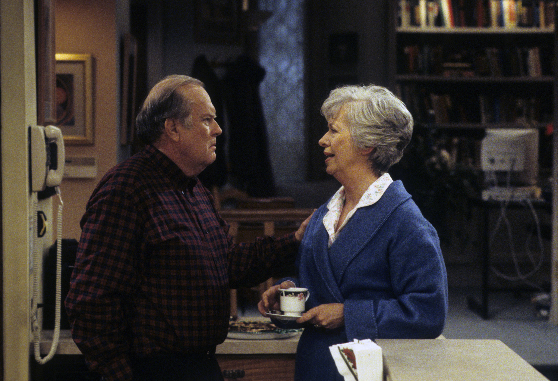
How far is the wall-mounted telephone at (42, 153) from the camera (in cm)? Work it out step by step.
Opposite edges: (41, 126), (42, 191)
Actual size parallel to the image plane ≈ 23.0 cm
Size in the image = √((42 - 41)² + (191 - 126)²) = 65 px
Focal length ≈ 1140 px
Distance = focal length × actual size / size in the image = 1140 × 23.0 / 65 = 403.4 cm
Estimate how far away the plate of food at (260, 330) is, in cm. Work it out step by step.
Opposite edges: (228, 330), (302, 330)
Actual size parallel to the image plane ≈ 27.9 cm
Size in the image = 302 - 228 = 74 px
Distance = focal length × actual size / size in the image = 1140 × 27.9 / 74 = 429.8 cm
